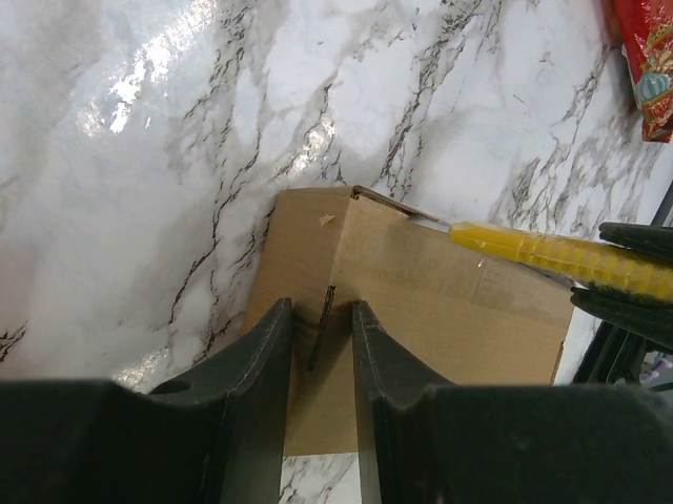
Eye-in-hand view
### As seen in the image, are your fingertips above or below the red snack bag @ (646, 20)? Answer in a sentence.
In the image, the fingertips are below the red snack bag @ (646, 20).

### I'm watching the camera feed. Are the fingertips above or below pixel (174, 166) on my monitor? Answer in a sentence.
In the image, the fingertips are below pixel (174, 166).

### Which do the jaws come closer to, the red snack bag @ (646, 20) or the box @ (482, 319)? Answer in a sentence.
Considering the red snack bag and the box, the one nearest the gripper tips turns out to be the box.

